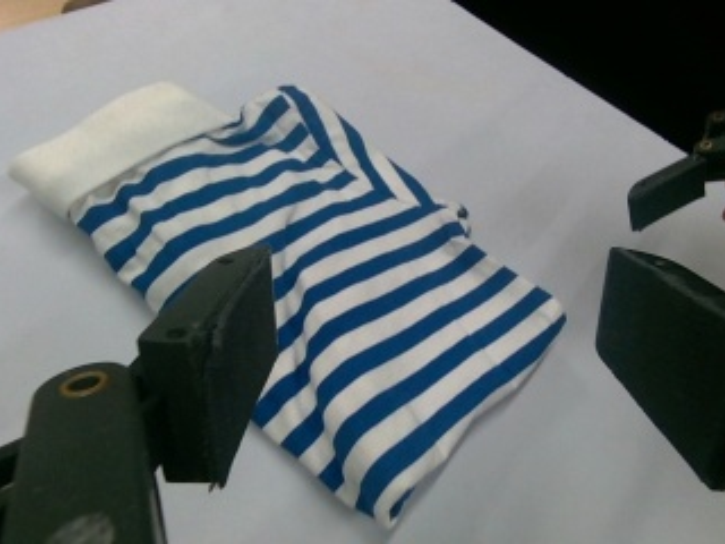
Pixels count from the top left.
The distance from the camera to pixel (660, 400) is 81 mm.
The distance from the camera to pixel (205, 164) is 233 mm.
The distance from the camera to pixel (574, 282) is 286 mm.
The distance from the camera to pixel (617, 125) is 391 mm.
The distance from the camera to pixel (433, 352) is 217 mm.
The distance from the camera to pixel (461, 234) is 251 mm.
